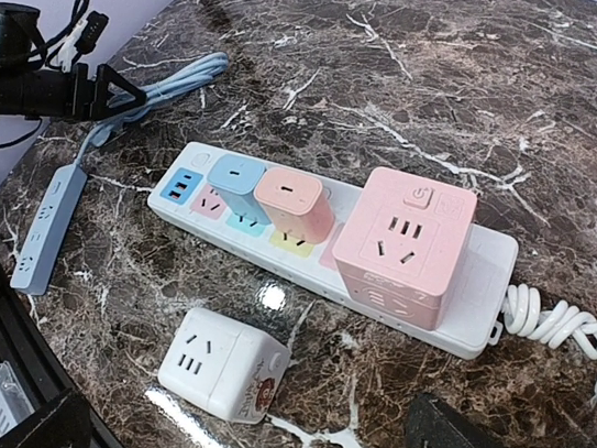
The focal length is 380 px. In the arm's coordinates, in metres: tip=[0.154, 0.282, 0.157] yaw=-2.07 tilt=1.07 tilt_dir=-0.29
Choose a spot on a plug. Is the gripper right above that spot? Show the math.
Plug: at (222, 364)
Spot straight below the gripper: (338, 430)
Gap right in the picture ~ -0.053 m
Gap up in the picture ~ 0.039 m
Picture right, in the arm's axes = (cos(yaw), sin(yaw)) = (cos(-2.07), sin(-2.07)) = (-0.479, -0.878)
Picture up, in the arm's axes = (-sin(yaw), cos(yaw)) = (0.878, -0.479)
Move = gap right * picture right + gap up * picture up = -0.053 * (-0.479, -0.878) + 0.039 * (0.878, -0.479) = (0.060, 0.028) m
New position = tip + move = (0.154, 0.282) + (0.060, 0.028) = (0.214, 0.310) m
Distance to move = sqrt(0.060**2 + 0.028**2) = 0.066 m
Lined up (within 0.02 m)? 0.066 >= 0.02, so no
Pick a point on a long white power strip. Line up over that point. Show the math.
Long white power strip: at (184, 199)
Spot straight below the gripper: (338, 430)
Gap right in the picture ~ -0.108 m
Gap up in the picture ~ 0.189 m
Picture right, in the arm's axes = (cos(yaw), sin(yaw)) = (cos(-2.07), sin(-2.07)) = (-0.479, -0.878)
Picture up, in the arm's axes = (-sin(yaw), cos(yaw)) = (0.878, -0.479)
Move = gap right * picture right + gap up * picture up = -0.108 * (-0.479, -0.878) + 0.189 * (0.878, -0.479) = (0.218, 0.004) m
New position = tip + move = (0.154, 0.282) + (0.218, 0.004) = (0.372, 0.286) m
Distance to move = sqrt(0.218**2 + 0.004**2) = 0.218 m
Already lined up (within 0.02 m)? 0.218 >= 0.02, so no
